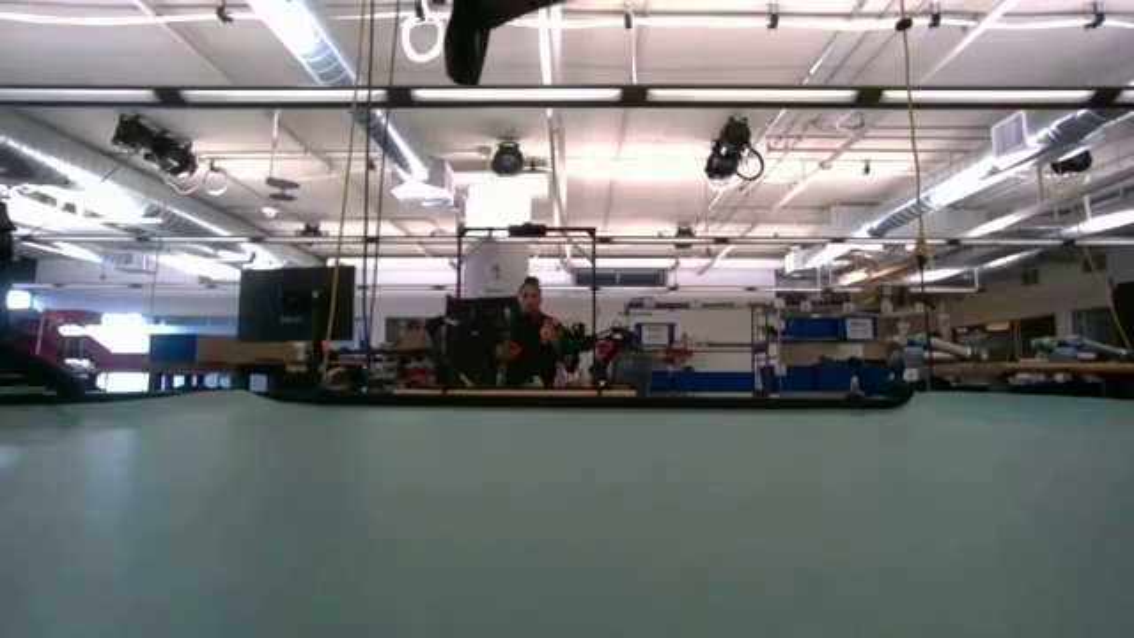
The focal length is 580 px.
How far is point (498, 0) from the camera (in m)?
0.414
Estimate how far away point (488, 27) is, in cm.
42.6
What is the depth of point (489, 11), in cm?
41.6
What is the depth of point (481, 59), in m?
0.478
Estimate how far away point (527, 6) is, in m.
0.421
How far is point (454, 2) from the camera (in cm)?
43.6
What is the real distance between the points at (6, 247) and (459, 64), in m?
0.350
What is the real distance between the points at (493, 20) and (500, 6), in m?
0.012
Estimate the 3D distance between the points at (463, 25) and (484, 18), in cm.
2.4
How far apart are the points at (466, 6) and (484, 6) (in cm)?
1.8
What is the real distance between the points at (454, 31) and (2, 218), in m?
0.347
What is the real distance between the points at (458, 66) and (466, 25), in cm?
3.2
